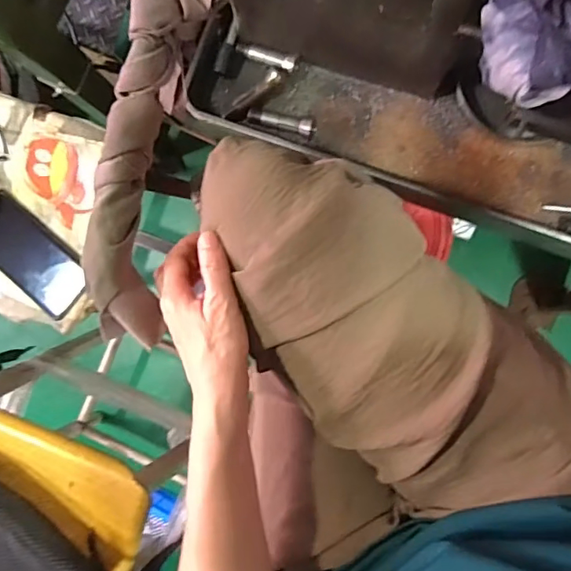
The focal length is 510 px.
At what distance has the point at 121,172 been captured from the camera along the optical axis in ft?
1.175

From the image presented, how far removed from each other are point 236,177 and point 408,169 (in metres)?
0.282

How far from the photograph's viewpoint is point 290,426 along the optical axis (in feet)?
1.301

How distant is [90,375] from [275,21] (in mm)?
581

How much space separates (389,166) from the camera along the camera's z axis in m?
0.556

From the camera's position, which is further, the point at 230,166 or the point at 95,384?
the point at 95,384

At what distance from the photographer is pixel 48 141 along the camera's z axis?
1.975 feet

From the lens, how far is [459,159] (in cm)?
54.7

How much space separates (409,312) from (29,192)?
0.500 meters

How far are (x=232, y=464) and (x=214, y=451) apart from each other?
14mm

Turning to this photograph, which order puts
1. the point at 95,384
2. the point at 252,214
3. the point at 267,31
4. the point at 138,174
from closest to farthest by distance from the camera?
the point at 252,214 < the point at 138,174 < the point at 267,31 < the point at 95,384

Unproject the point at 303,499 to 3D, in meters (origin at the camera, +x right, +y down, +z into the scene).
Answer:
(0.013, 0.157, 0.379)

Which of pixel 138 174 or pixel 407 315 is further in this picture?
pixel 138 174

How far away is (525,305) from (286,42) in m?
0.894

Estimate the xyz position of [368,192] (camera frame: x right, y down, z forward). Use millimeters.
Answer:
(55, -62, 340)

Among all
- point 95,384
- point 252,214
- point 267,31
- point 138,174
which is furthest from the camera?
point 95,384

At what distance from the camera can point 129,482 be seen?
552 mm

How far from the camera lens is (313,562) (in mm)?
362

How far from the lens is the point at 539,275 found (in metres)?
1.175

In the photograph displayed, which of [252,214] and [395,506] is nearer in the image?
[252,214]

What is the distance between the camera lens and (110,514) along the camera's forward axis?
1.825 feet

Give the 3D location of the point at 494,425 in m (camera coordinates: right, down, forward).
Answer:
(0.136, 0.091, 0.337)

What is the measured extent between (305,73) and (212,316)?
36.0cm
